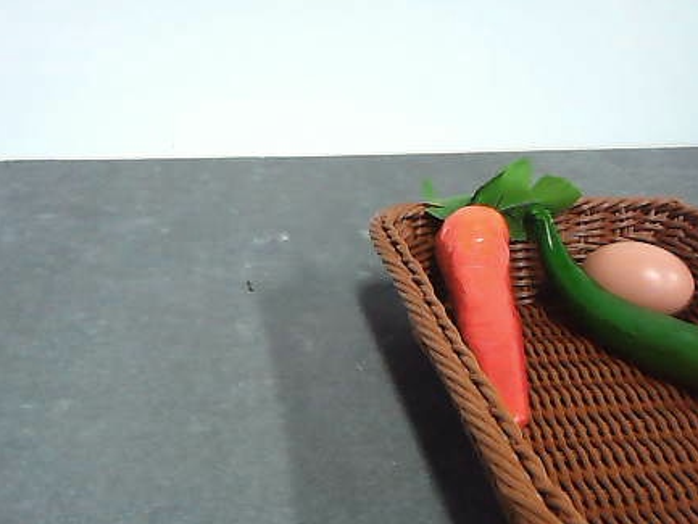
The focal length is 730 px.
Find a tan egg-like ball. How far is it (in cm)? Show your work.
Location: (639, 276)
Endpoints: (595, 252), (691, 296)
Span in the image = sqrt((691 - 595)**2 + (296 - 252)**2) = 106 px
Physical span ~ 5.5 cm
Distance from the camera = focal length * physical span / span in the image = 730 * 5.5 / 106 = 37.9 cm
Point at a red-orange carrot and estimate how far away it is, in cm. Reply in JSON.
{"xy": [484, 300], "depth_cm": 35.3}
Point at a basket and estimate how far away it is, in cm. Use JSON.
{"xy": [489, 450], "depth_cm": 24.1}
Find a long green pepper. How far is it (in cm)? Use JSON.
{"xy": [656, 341], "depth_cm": 35.6}
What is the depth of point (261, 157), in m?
0.709
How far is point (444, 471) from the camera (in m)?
0.320
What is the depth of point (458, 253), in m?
0.378
